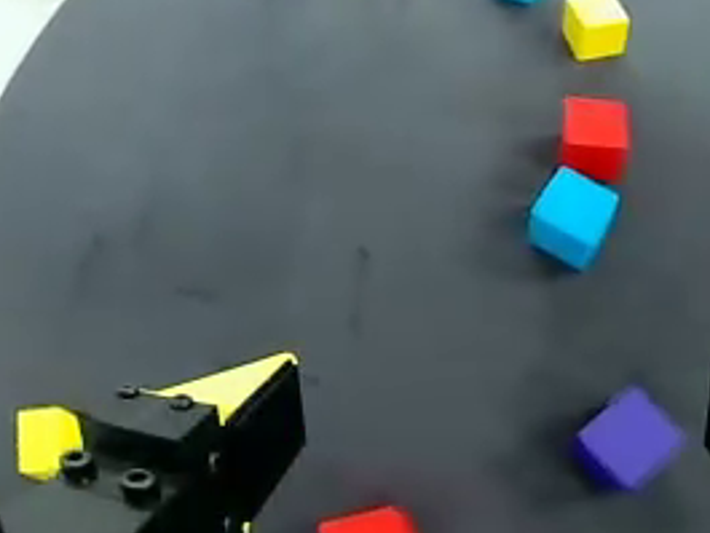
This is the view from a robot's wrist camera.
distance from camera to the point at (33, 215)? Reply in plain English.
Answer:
I'd say 33.4 cm.
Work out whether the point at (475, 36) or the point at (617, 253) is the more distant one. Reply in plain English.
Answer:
I think the point at (475, 36).
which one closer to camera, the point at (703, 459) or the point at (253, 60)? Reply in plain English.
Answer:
The point at (703, 459) is in front.
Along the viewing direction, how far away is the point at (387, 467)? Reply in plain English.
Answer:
The depth is 22.9 cm.
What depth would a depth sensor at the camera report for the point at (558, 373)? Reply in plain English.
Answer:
The depth is 23.0 cm.
